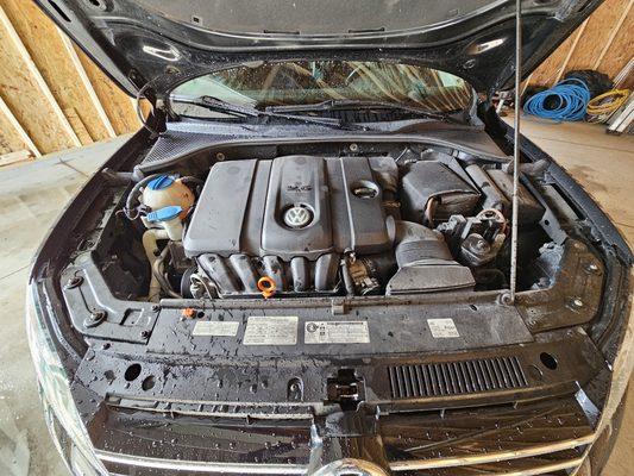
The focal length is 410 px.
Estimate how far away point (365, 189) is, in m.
1.324
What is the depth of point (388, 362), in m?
0.972
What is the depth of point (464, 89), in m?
1.643
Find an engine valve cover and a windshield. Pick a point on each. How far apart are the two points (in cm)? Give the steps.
Engine valve cover: at (290, 208), depth ~ 123.4 cm
Windshield: at (326, 85), depth ~ 160.4 cm
Difference across the image ~ 52.7 cm
Depth difference = 160.4 - 123.4 = 37.0 cm
Total distance = sqrt(difference across the image**2 + depth difference**2) = sqrt(52.7**2 + 37.0**2) = 64.4 cm
